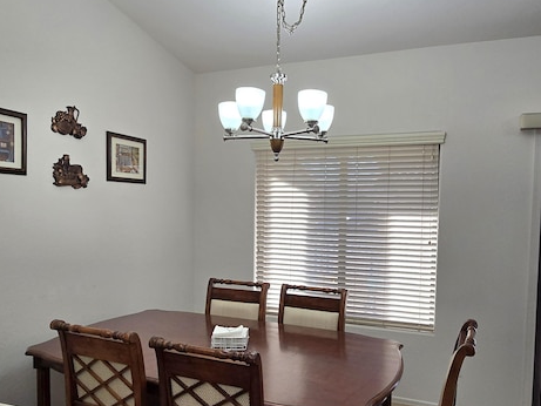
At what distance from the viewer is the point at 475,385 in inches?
119

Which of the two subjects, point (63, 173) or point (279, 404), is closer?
point (279, 404)

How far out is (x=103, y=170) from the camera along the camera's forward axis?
2.98 m

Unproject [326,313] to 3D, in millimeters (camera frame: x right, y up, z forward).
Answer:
(353, -695, 2672)

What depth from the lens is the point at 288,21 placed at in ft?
9.93

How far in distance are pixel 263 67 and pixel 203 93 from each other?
62 centimetres

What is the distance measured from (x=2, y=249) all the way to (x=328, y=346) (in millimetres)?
1805

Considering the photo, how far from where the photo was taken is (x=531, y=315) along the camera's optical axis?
290cm

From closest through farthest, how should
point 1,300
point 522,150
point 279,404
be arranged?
point 279,404 < point 1,300 < point 522,150

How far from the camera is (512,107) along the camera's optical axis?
2.97 m

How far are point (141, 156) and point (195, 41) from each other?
3.22 ft

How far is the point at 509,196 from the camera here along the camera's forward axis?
9.73ft

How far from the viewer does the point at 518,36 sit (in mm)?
2937

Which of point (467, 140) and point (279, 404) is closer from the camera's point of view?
point (279, 404)

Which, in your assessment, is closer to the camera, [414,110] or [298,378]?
[298,378]

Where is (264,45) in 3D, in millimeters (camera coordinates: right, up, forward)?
(-42, 1189, 3365)

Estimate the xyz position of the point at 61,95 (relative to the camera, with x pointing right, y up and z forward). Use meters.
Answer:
(-1.26, 0.64, 2.68)

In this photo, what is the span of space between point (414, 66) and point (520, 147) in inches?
36.8

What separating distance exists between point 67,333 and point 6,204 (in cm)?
88

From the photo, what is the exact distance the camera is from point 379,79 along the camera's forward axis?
3.33 meters

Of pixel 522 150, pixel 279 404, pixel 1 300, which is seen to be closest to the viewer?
pixel 279 404

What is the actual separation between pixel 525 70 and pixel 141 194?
2838 mm

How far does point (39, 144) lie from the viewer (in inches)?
100
